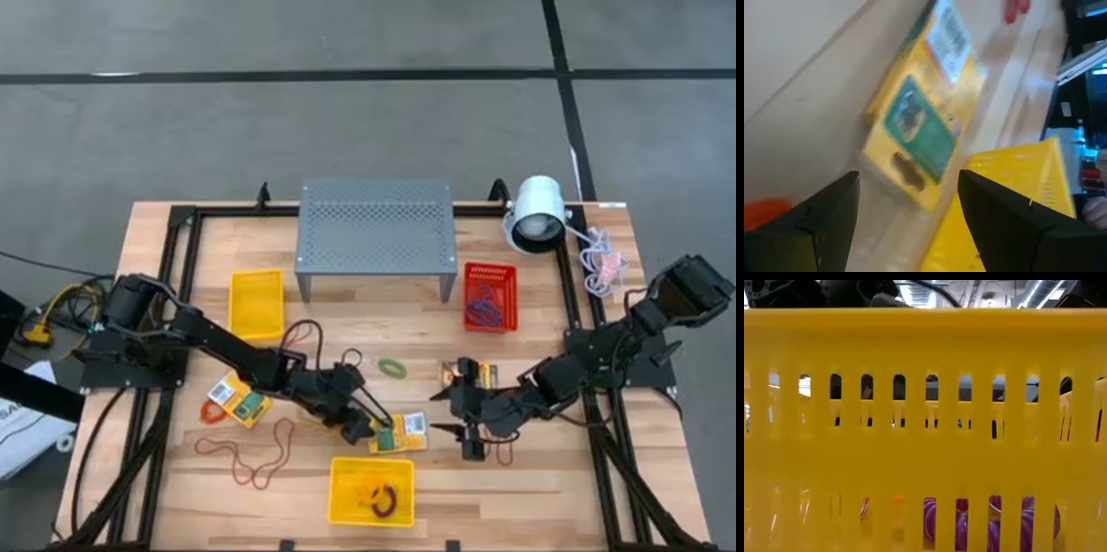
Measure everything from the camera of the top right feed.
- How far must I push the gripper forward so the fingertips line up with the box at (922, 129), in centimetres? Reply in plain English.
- Depth-wise, along the approach, the box at (922, 129) lies in front of the fingers by 3.3 centimetres.
